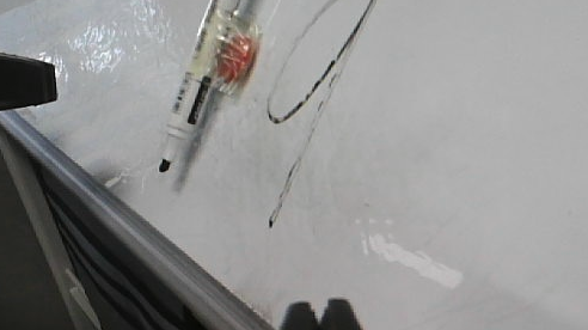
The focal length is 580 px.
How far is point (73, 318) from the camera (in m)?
1.130
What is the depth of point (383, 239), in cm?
24.0
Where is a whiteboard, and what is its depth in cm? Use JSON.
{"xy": [491, 191], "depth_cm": 21.3}
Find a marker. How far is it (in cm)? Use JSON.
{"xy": [209, 72], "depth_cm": 32.9}
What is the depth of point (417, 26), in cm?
25.7
